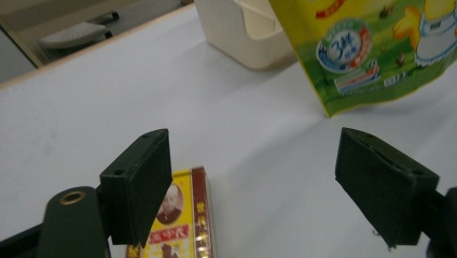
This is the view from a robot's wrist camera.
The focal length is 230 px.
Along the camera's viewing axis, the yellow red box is 0.162 metres out.
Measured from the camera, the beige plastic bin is 0.312 metres away.
